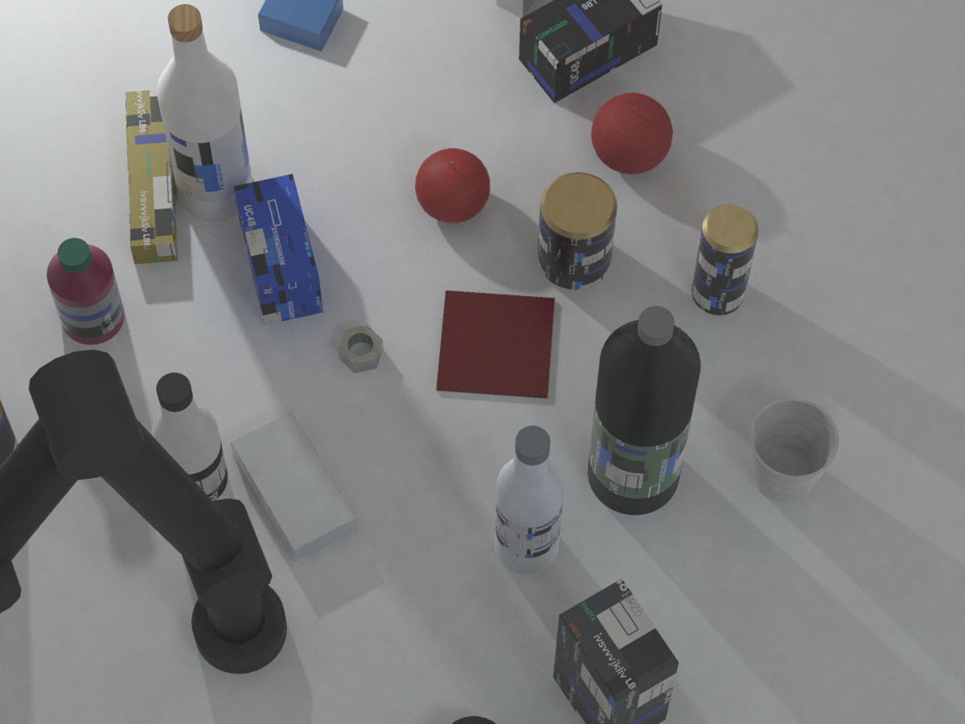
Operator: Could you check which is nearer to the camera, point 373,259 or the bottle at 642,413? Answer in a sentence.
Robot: In the depth comparison of point 373,259 and the bottle at 642,413, the closer one is the bottle at 642,413.
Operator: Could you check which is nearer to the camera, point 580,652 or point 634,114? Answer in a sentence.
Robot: In the depth comparison of point 580,652 and point 634,114, the closer one is point 580,652.
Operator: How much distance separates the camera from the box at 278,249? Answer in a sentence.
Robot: Seen from the camera, the box at 278,249 lies at a depth of 2.32 meters.
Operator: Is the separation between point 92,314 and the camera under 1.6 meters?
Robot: no
